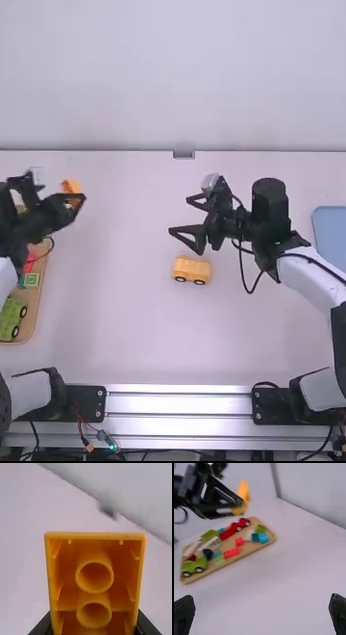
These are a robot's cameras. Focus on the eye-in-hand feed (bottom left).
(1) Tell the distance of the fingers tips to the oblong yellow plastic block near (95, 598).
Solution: 0.027 m
